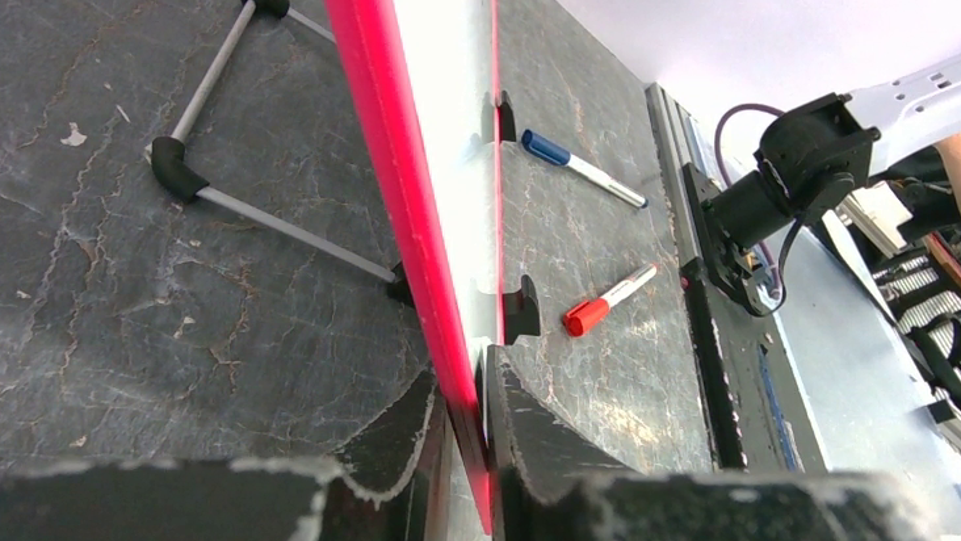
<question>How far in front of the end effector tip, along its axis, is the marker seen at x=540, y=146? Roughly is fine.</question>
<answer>approx. 258 mm</answer>
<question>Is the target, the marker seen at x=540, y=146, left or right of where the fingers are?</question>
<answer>right</answer>
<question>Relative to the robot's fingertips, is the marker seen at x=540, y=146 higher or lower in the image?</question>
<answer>higher</answer>
